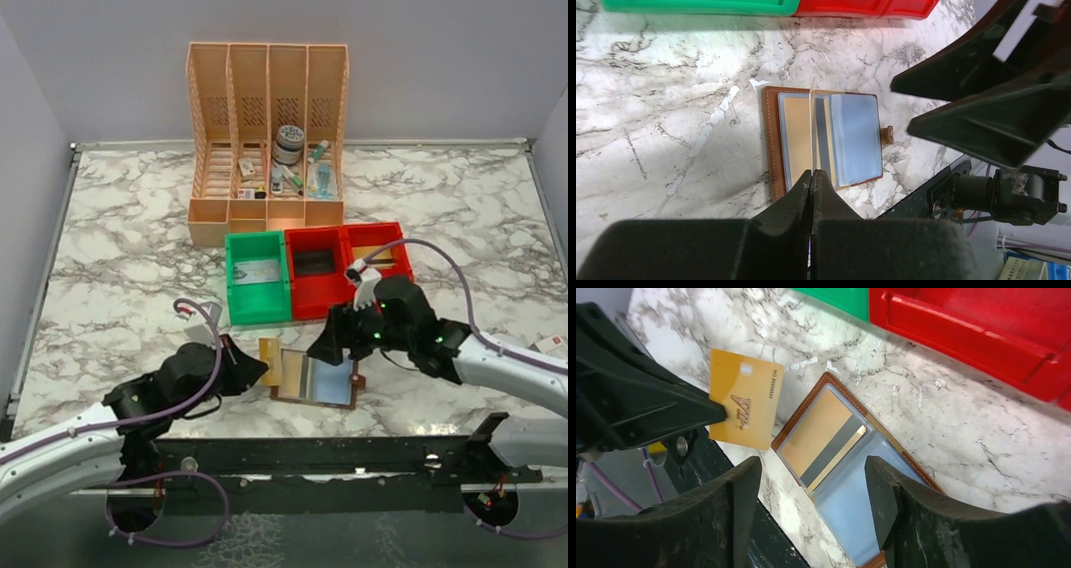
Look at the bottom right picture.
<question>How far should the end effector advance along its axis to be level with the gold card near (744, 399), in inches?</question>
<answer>2.6</answer>
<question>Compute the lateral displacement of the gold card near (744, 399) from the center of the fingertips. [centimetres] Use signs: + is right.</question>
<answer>-5.6</answer>
